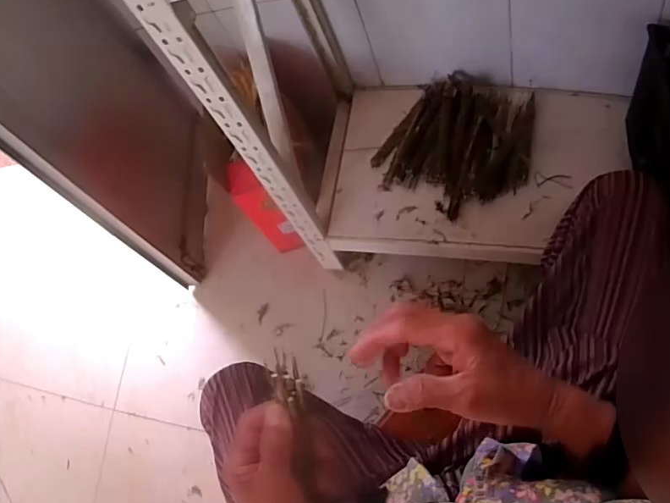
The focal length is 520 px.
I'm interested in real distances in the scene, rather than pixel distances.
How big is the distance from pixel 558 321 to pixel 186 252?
3.133 feet

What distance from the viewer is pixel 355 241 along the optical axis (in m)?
1.061

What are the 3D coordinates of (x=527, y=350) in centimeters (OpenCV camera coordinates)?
(21.7, 10.6, 54.7)

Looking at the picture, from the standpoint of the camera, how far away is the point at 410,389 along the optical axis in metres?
0.334

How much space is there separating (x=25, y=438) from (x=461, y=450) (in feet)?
4.446

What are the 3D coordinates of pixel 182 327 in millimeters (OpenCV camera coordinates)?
(-389, 191, 1279)

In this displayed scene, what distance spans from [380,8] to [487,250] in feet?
1.757

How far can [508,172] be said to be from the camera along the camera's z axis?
1000 millimetres

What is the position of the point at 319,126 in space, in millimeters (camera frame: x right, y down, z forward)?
(-34, -302, 1236)

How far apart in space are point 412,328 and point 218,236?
1101 millimetres

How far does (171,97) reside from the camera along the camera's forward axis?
52.84 inches

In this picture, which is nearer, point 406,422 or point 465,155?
point 406,422

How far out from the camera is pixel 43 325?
4.675 ft

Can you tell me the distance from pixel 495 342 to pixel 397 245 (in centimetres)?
71.4

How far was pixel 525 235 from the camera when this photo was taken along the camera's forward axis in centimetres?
97.8

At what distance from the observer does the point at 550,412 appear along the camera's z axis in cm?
31.7

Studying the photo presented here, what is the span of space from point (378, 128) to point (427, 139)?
12.9 cm

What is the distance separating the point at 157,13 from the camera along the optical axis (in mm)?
536

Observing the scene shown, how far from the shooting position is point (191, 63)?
615 mm
